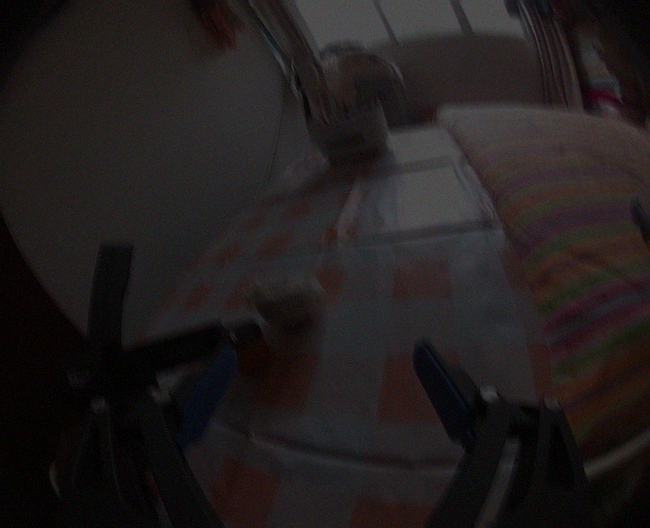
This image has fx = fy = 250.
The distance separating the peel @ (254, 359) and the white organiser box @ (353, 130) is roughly 58.1 cm.
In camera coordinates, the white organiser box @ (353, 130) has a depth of 55.7 cm.
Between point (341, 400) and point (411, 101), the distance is 258.3 cm.
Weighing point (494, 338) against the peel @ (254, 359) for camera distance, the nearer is point (494, 338).
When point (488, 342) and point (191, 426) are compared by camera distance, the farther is point (488, 342).
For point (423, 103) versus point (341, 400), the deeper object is point (423, 103).
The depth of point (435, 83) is 164.7 cm.
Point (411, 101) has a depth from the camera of 186.1 cm.
